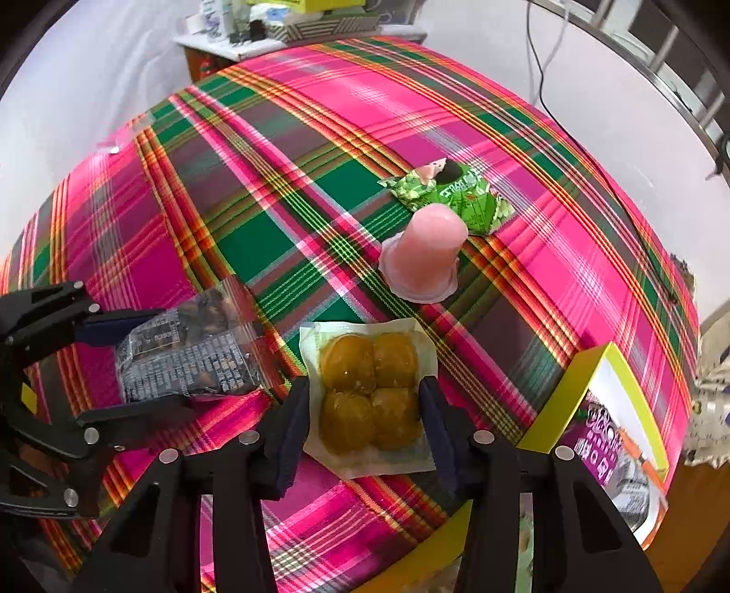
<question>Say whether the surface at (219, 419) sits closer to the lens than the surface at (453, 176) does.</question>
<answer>yes</answer>
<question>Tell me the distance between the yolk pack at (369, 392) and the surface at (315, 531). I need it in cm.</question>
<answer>7.7 cm</answer>
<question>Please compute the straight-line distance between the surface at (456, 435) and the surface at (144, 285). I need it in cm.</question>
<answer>18.2 cm</answer>
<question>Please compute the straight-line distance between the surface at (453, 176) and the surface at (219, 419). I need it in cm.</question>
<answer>17.9 cm</answer>
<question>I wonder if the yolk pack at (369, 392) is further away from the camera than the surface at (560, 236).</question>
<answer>no</answer>
